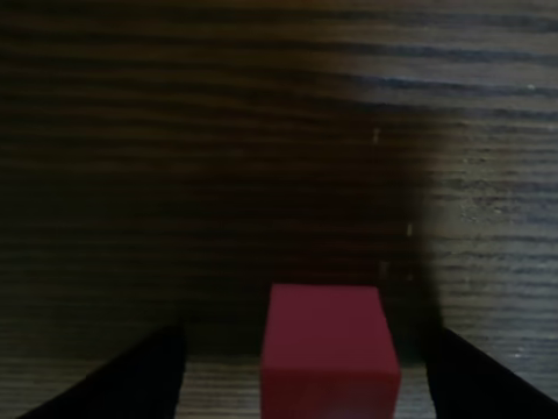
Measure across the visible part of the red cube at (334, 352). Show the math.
Actual size ~ 2.5 cm
Edges: (263, 352), (394, 352)
Size in the image = 394 - 263 = 131 px
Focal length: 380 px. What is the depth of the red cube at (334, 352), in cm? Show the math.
Depth = focal length * actual size / size in the image = 380 * 2.5 / 131 = 7.3 cm
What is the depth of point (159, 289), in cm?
9.4
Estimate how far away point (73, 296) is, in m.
0.095
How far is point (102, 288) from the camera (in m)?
0.094
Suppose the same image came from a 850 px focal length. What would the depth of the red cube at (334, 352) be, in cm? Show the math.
Depth = focal length * actual size / size in the image = 850 * 2.5 / 131 = 16.2 cm
